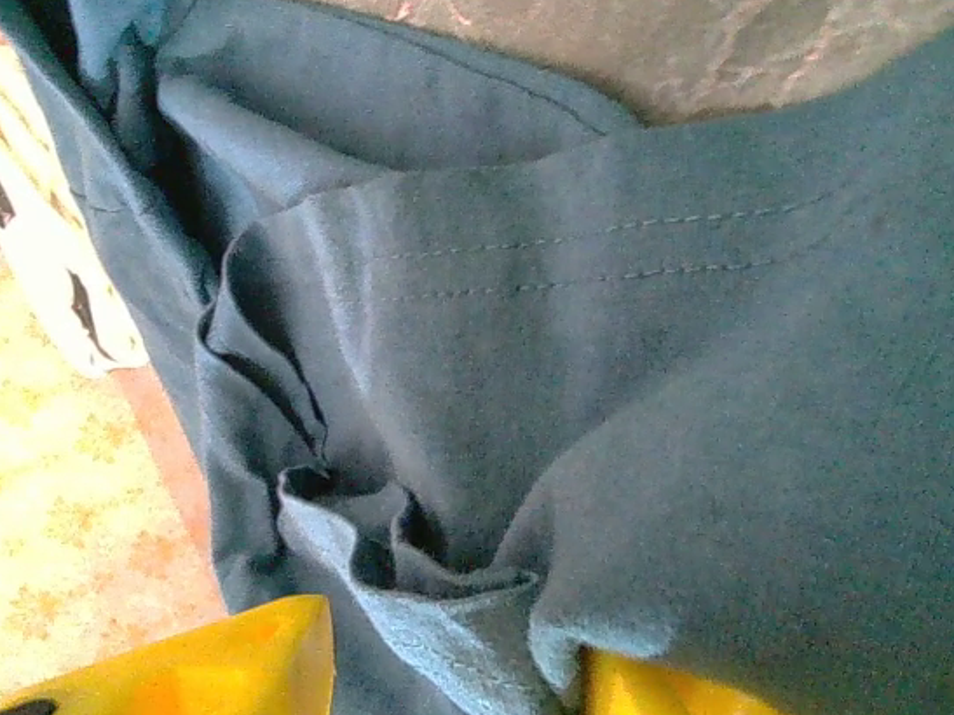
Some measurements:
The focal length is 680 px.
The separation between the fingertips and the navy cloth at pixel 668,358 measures 4.7 cm.
